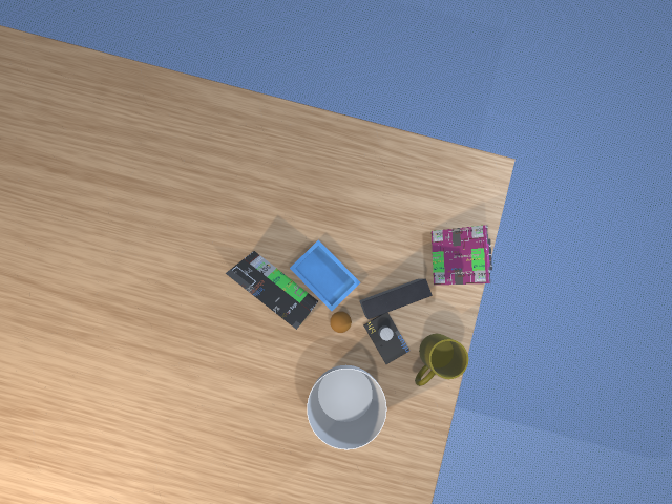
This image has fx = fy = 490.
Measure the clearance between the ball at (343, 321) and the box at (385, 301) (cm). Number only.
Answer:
3
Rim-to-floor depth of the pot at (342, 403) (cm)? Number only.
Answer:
11
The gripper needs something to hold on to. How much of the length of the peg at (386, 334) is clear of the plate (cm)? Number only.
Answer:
4
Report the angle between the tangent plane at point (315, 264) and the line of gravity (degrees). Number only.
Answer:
90
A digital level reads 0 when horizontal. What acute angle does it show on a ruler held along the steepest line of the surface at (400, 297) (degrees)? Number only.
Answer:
0
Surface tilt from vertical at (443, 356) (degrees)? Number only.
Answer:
90
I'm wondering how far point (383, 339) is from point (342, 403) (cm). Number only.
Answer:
15
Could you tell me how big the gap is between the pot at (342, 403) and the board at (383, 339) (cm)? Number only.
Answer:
4
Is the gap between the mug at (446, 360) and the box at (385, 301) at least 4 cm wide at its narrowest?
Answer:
Yep
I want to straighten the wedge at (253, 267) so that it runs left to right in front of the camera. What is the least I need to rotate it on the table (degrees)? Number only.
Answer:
38
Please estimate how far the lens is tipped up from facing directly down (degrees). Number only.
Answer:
4
